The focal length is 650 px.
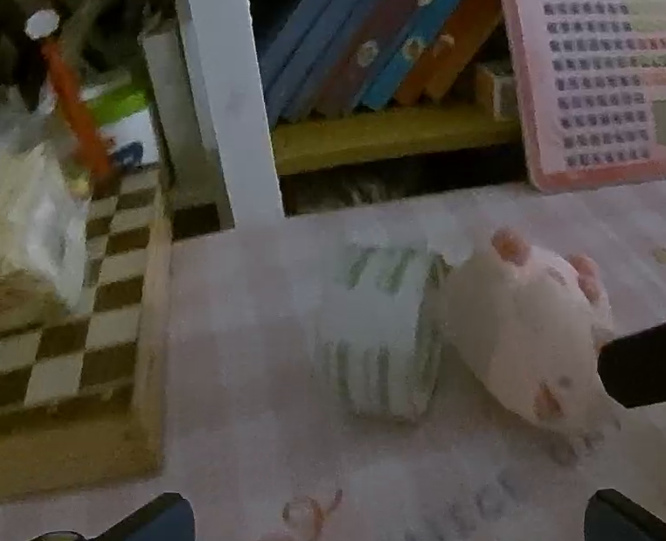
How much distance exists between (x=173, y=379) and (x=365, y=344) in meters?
0.14

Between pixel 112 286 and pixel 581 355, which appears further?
pixel 112 286

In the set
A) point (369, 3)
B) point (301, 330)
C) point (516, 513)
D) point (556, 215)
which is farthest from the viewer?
point (369, 3)

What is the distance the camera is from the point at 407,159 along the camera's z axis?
59.2 cm

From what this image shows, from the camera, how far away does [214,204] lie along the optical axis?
0.56m

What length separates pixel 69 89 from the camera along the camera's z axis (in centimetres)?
44.9

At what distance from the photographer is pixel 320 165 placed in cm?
52.1

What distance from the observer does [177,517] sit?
12.3 centimetres

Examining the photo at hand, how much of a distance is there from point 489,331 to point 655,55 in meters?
0.36

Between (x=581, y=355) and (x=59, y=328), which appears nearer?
(x=581, y=355)

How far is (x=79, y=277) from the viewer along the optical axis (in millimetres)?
371

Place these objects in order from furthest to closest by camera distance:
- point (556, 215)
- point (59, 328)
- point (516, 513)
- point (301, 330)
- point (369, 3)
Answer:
point (369, 3)
point (556, 215)
point (301, 330)
point (59, 328)
point (516, 513)

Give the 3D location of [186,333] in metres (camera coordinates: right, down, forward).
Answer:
(-0.093, 0.039, 0.407)

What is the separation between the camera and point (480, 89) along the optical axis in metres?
0.55

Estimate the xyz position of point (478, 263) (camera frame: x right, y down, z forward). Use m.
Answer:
(0.068, -0.004, 0.303)

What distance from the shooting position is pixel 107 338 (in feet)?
1.09

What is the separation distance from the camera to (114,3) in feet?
1.96

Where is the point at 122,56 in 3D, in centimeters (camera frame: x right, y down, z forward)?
(-20.2, -20.7, 58.1)

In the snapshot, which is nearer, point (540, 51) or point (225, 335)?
point (225, 335)

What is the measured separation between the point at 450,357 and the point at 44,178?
253 millimetres

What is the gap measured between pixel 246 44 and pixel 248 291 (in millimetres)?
172

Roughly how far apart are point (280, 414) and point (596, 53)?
384 mm

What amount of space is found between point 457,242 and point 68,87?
0.31 m
